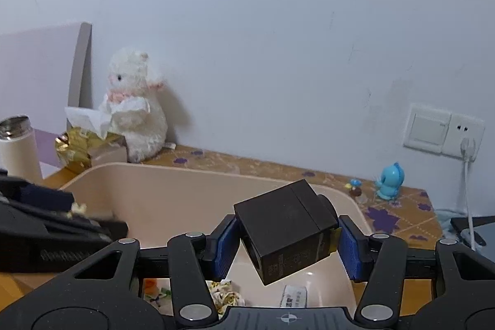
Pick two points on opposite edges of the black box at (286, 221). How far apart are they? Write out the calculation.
Actual size: about 3.7 cm
Opposite edges: (272, 190), (307, 266)
Apparent size = sqrt((307 - 272)^2 + (266 - 190)^2) = 84 px
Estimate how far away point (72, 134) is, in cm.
50.9
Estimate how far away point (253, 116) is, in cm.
63.8
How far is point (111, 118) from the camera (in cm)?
51.6
